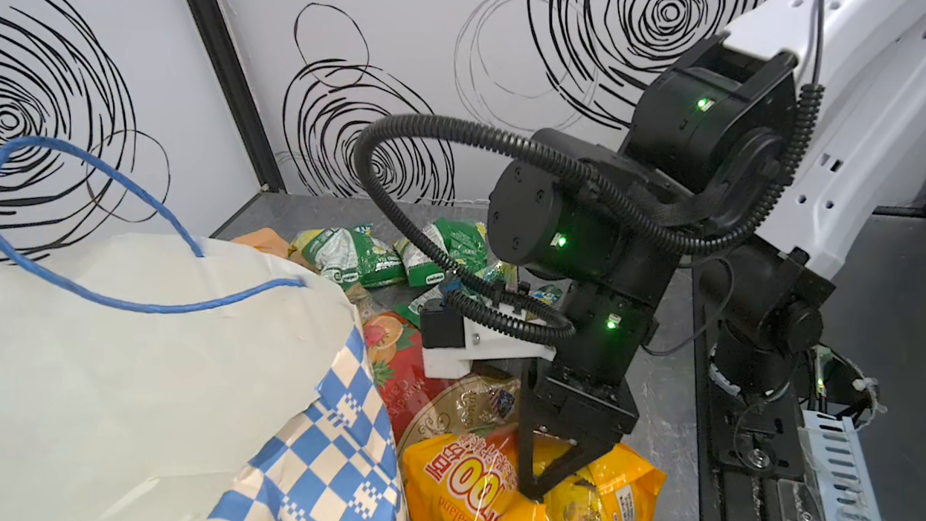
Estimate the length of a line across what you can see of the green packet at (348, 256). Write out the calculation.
Actual size ≈ 7.6 cm
Opposite edges: (345, 229), (352, 286)
Size in the image = sqrt((352 - 345)^2 + (286 - 229)^2) = 57 px
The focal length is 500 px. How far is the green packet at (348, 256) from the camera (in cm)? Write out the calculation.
Depth = focal length * actual size / size in the image = 500 * 7.6 / 57 = 66.7 cm
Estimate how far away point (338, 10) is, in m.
0.72
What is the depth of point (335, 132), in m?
0.84
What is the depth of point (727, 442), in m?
0.43
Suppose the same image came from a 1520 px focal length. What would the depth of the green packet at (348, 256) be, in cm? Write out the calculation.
Depth = focal length * actual size / size in the image = 1520 * 7.6 / 57 = 202.7 cm
